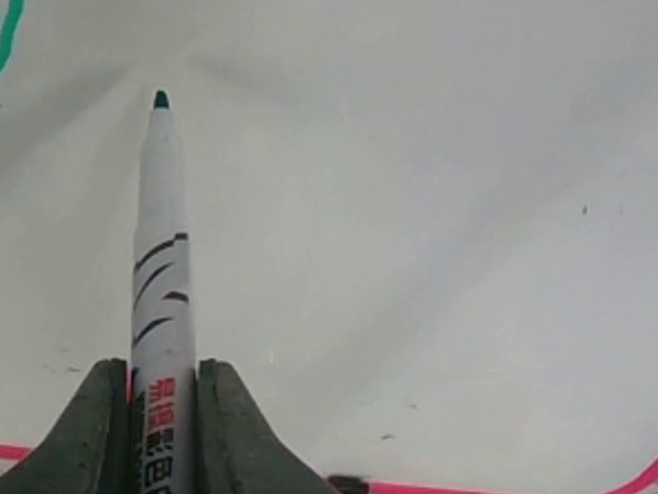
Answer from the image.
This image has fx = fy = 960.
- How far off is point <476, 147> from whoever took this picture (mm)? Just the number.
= 226
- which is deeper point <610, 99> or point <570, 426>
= point <570, 426>
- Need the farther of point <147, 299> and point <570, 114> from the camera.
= point <570, 114>
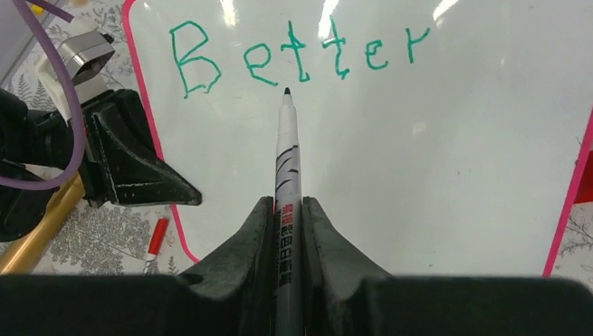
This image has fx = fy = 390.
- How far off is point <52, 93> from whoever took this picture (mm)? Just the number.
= 316
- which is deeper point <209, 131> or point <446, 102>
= point <209, 131>
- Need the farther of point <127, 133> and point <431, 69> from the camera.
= point <127, 133>
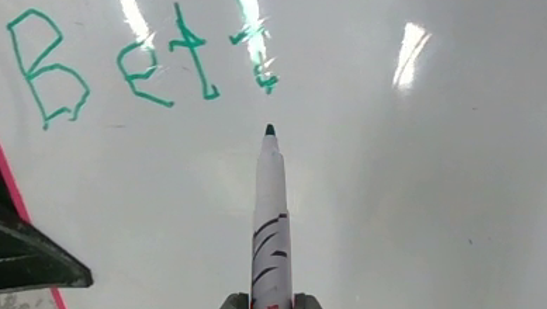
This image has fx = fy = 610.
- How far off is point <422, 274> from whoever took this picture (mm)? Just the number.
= 297
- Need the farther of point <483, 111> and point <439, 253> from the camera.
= point <439, 253>
